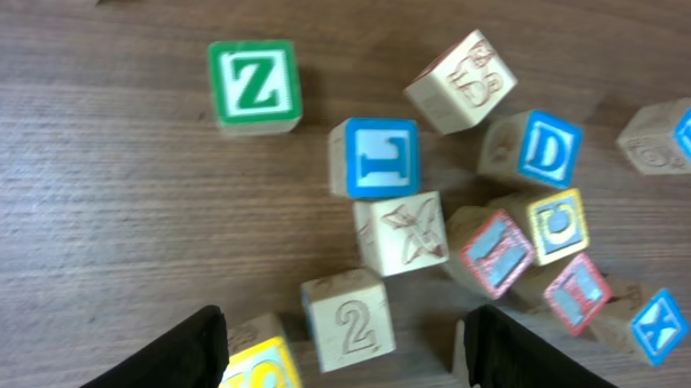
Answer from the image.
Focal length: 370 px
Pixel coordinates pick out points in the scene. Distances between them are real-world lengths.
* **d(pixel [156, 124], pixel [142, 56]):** 28 mm
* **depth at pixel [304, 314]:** 171 mm
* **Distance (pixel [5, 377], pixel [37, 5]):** 145 mm
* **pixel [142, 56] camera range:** 154 mm
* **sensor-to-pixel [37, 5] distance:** 145 mm
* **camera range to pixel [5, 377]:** 145 mm
